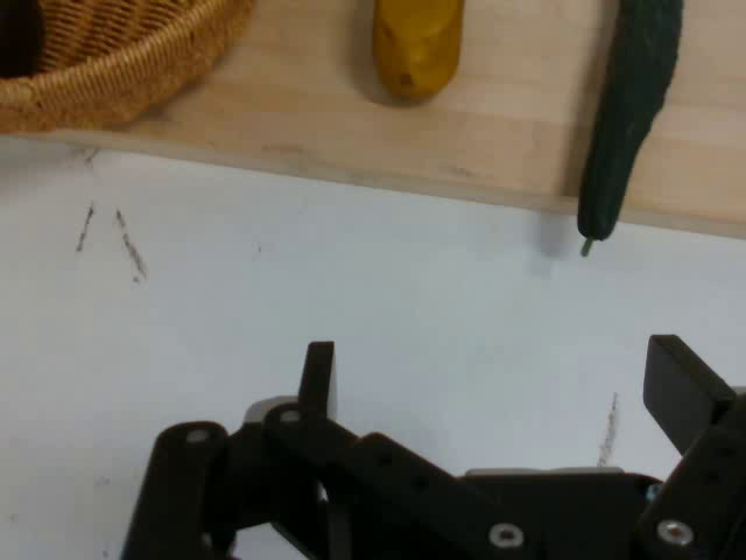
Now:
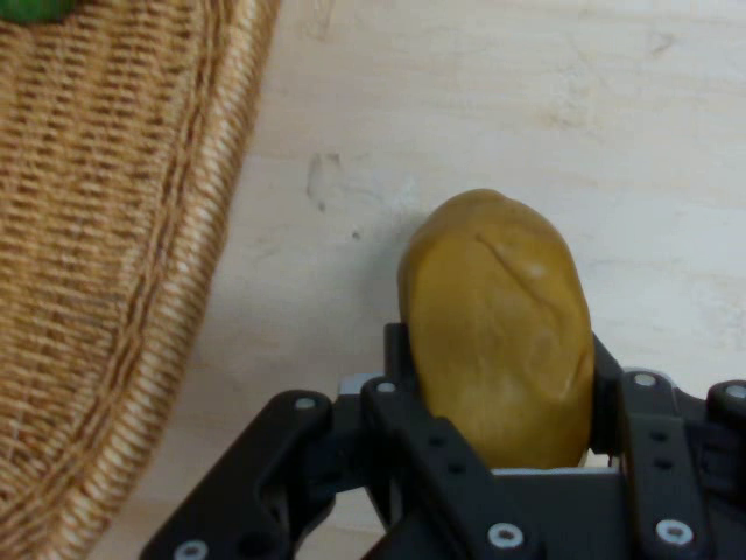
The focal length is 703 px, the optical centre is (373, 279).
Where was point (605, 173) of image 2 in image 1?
out of view
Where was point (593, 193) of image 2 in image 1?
out of view
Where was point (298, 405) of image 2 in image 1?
on the gripper
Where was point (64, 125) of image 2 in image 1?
out of view
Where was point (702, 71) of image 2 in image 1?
out of view
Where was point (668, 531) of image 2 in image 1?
on the gripper
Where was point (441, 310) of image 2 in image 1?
out of view
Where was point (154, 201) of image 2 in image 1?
out of view
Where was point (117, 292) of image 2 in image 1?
out of view
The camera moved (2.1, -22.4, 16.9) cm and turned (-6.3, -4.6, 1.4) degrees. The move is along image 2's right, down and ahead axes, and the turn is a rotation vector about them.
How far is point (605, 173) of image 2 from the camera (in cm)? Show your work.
Same point in image 1: out of view, so can't triangulate
Estimated depth ≈ 25.0 cm
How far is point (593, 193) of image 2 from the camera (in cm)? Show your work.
Same point in image 1: out of view, so can't triangulate
Estimated depth ≈ 24.8 cm
